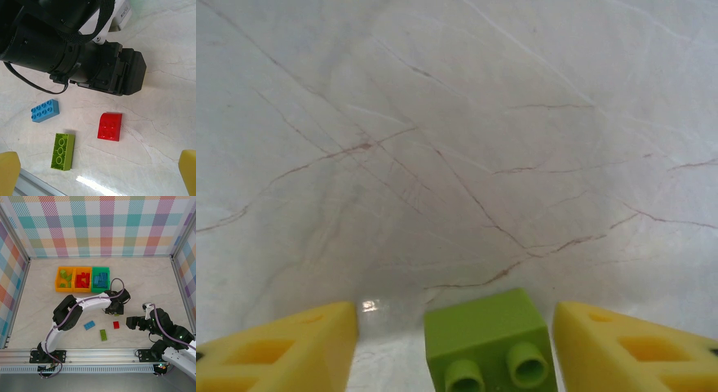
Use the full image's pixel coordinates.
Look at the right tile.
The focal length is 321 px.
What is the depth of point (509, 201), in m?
0.091
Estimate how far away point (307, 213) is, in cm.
8.5
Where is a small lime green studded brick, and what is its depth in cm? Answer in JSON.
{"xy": [483, 329], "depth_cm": 8.4}
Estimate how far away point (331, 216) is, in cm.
8.6
